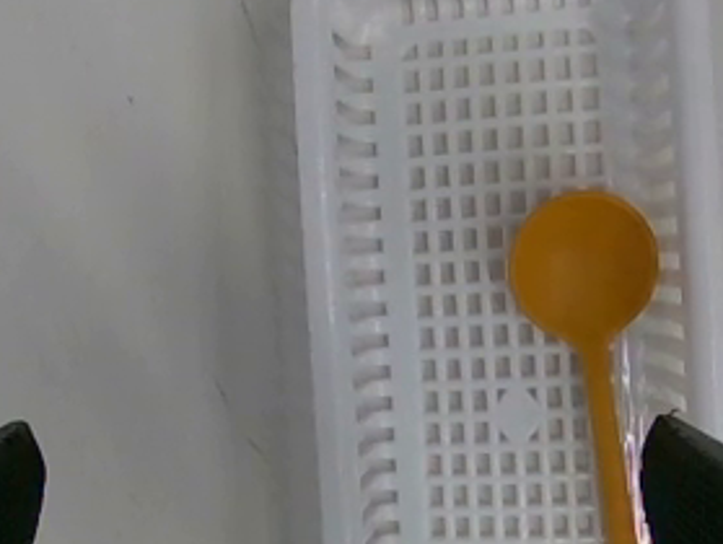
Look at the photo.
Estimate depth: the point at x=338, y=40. 305 mm
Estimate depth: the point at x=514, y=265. 289 mm
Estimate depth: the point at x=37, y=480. 145 mm
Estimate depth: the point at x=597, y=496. 300 mm
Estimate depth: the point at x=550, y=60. 301 mm
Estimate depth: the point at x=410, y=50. 307 mm
